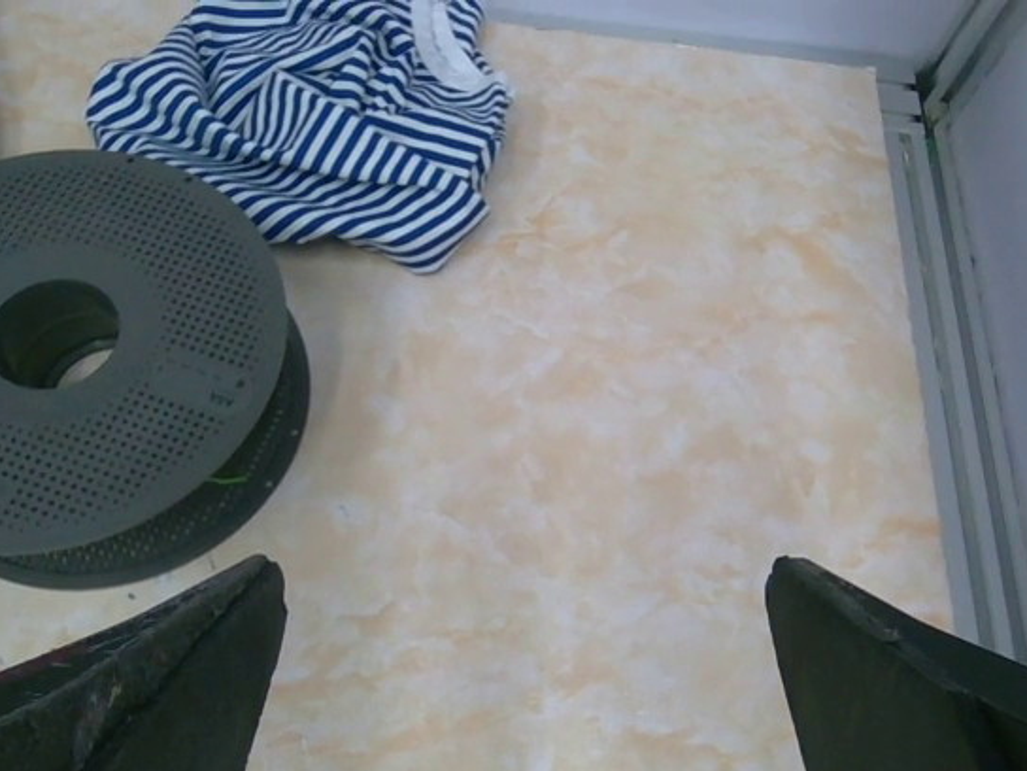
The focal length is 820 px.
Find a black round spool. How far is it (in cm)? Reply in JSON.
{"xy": [53, 462], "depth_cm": 33.0}
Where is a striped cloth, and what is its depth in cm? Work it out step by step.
Position in the image: (325, 102)
Edge pixels: (95, 136), (503, 136)
Size in pixels = 503 - 95 = 408 px
Actual size ~ 22.2 cm
Depth = focal length * actual size / size in pixels = 820 * 22.2 / 408 = 44.6 cm
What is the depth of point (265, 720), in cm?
36.3
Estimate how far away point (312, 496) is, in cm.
40.5
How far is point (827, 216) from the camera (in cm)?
50.7
